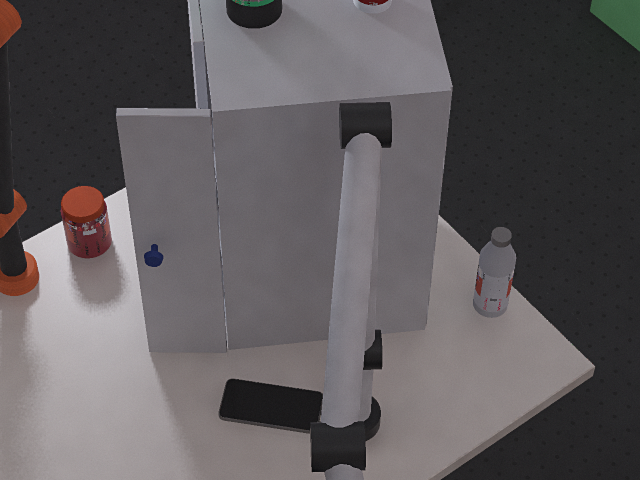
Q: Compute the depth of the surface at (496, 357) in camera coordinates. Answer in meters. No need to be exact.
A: roughly 2.4 m
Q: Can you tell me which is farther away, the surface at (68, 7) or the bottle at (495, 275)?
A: the surface at (68, 7)
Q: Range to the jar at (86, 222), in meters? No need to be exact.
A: roughly 2.4 m
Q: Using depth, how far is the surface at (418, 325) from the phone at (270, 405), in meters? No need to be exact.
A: roughly 0.3 m
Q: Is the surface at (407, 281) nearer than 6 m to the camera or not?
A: yes
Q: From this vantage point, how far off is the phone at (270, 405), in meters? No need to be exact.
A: roughly 2.3 m
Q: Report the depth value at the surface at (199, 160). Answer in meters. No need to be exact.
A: roughly 2.0 m
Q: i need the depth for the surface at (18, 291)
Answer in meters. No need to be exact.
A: roughly 2.4 m
